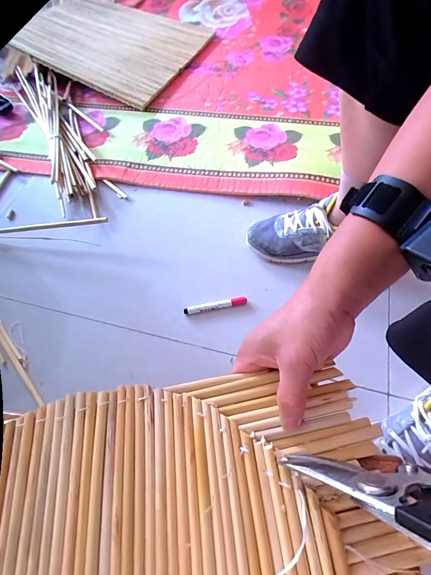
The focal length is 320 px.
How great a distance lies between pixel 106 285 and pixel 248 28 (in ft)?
3.128

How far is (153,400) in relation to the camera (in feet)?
0.815

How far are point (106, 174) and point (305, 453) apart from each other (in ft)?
2.242

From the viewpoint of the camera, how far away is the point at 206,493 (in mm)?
214

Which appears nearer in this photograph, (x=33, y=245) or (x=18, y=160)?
(x=33, y=245)

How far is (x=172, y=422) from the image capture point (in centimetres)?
23.9

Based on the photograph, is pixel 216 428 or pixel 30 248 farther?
pixel 30 248

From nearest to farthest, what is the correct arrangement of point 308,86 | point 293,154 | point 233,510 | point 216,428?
point 233,510 → point 216,428 → point 293,154 → point 308,86

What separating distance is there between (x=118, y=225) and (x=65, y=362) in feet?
0.949

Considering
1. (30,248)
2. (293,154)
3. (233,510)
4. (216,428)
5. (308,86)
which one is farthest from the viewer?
(308,86)

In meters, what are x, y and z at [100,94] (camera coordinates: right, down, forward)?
(-0.303, -0.508, 0.836)

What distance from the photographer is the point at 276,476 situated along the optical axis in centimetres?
21.8

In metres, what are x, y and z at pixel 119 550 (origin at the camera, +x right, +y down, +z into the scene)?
(-0.060, 0.164, 0.199)

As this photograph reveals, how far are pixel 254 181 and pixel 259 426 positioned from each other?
55.0 cm

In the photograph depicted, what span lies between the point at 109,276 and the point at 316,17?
0.477 metres

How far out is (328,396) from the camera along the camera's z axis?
0.834 feet

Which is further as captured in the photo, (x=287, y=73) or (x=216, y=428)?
(x=287, y=73)

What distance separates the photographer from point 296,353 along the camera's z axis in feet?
0.751

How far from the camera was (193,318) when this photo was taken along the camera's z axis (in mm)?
553

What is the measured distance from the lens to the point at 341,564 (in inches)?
7.56

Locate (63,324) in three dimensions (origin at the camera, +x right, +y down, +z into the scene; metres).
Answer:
(-0.265, 0.064, 0.554)

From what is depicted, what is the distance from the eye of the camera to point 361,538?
0.204 metres

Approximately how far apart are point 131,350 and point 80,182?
391mm
